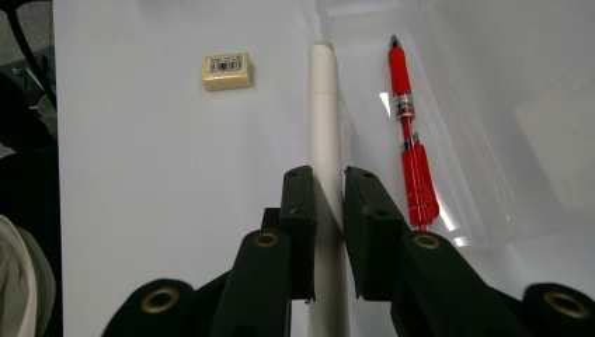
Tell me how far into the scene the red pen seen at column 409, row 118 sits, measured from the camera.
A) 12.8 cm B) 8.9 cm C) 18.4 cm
C)

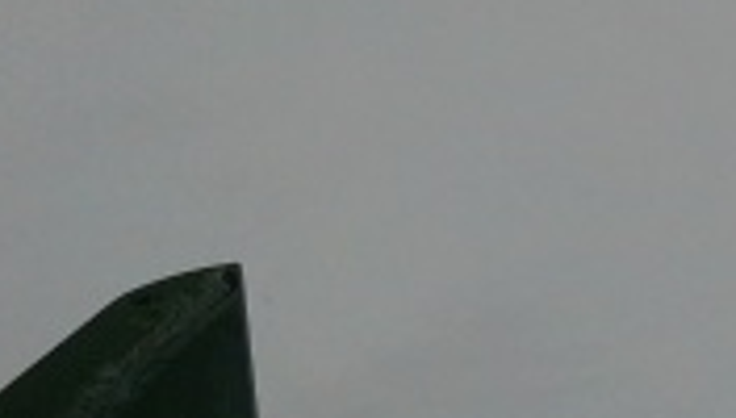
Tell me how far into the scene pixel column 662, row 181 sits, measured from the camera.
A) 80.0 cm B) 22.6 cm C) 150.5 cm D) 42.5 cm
B)

